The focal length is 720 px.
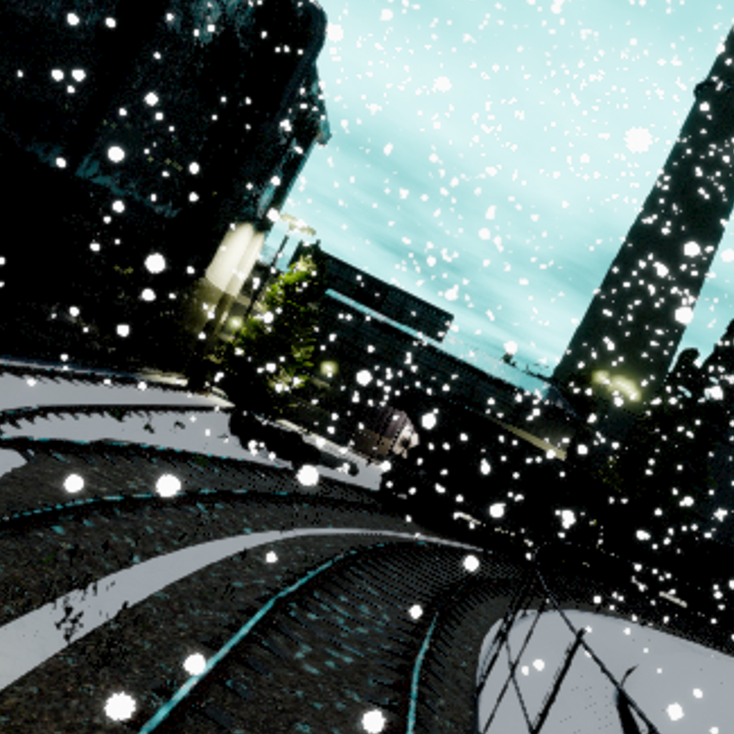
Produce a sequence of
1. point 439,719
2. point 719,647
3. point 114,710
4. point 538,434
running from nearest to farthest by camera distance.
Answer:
1. point 114,710
2. point 439,719
3. point 719,647
4. point 538,434

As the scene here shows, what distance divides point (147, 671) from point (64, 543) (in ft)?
9.39

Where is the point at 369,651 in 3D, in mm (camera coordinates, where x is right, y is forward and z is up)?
(82, 10071, -3987)

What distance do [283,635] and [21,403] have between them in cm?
877

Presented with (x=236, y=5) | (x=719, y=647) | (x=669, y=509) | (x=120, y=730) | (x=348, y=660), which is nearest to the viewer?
(x=120, y=730)

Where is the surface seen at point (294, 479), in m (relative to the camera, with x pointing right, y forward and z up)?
(-2.04, 21.96, -3.42)

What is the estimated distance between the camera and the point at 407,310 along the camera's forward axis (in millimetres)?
46474

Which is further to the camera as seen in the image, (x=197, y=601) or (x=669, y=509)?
(x=669, y=509)

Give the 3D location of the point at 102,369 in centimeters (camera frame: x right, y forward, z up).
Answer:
(-955, 2794, -14)

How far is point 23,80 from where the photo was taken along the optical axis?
17.5m

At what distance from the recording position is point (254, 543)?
13541mm

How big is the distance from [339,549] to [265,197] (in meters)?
27.3

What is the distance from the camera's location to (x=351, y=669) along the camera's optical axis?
29.9ft

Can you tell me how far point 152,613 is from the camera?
8433 millimetres

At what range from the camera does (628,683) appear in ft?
49.8

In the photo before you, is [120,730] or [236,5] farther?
[236,5]

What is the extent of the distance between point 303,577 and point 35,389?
9.01 m

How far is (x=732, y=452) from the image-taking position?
167 feet

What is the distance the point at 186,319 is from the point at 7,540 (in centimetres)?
2866

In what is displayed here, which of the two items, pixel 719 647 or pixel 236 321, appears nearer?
pixel 719 647

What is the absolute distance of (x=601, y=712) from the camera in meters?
12.8

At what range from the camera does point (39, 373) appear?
19466 millimetres

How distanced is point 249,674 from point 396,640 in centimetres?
380
